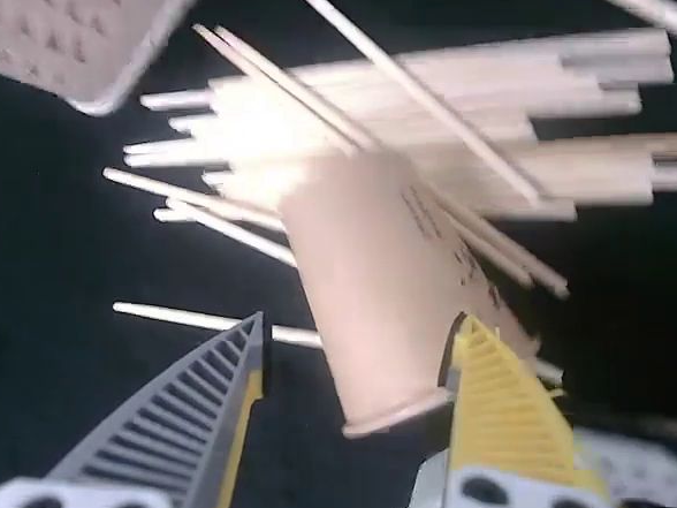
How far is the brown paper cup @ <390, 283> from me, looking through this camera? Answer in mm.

I'd estimate 167 mm.

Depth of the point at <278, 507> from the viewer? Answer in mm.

254 mm.

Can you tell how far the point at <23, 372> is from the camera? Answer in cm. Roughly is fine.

I'd say 30 cm.

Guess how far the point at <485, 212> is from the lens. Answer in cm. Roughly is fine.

23 cm or so.

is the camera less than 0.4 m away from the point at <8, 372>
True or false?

True

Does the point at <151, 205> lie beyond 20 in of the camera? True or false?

False

